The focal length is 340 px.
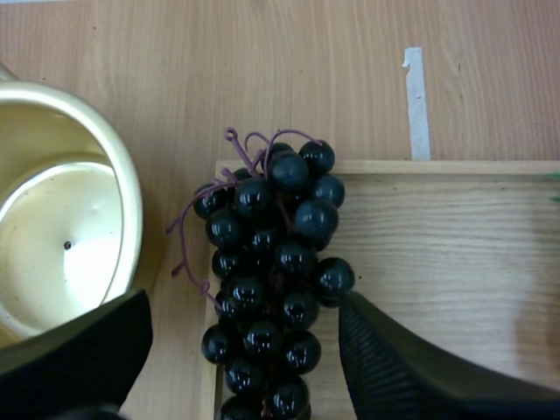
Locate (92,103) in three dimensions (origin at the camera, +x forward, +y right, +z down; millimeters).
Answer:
(255, -144, -82)

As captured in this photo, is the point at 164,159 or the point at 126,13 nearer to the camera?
the point at 164,159

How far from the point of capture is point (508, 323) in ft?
0.626

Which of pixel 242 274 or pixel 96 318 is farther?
pixel 242 274

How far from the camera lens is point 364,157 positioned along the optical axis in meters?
0.227

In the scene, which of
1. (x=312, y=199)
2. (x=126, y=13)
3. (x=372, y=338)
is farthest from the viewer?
(x=126, y=13)

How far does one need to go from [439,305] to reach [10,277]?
277 mm

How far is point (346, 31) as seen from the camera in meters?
0.247

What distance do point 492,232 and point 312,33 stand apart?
0.183 meters

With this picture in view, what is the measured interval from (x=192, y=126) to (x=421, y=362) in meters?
0.219

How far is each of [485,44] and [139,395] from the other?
12.88 inches

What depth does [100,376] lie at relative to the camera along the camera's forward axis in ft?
0.282

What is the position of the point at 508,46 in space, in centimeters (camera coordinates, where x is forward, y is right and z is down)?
(23.3, 15.6, -11.5)

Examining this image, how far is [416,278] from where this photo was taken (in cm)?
20.0

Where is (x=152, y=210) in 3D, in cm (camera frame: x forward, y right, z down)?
(23.1, -8.8, -0.1)

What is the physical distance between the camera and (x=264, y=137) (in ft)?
0.767

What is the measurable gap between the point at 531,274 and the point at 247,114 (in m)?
0.204

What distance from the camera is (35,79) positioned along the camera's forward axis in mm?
264

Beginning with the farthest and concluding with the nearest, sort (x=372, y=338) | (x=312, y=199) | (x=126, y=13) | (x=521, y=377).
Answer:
(x=126, y=13)
(x=521, y=377)
(x=312, y=199)
(x=372, y=338)

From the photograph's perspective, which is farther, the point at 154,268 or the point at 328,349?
the point at 154,268

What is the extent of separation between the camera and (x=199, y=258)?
223 millimetres

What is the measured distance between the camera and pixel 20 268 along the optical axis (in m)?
0.229

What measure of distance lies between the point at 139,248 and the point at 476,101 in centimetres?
22.8
